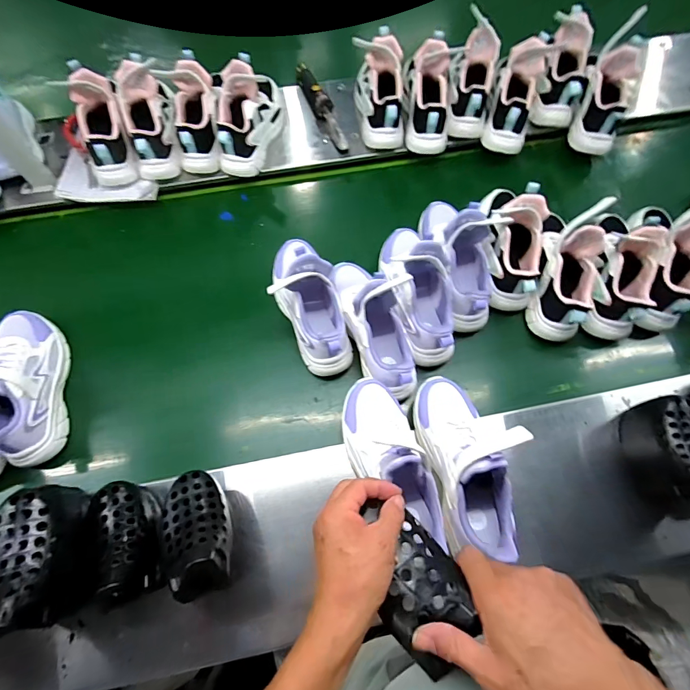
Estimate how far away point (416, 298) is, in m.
0.588
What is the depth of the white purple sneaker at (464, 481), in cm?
49.5
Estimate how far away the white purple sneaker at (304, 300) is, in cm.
63.1
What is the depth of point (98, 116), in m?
0.669
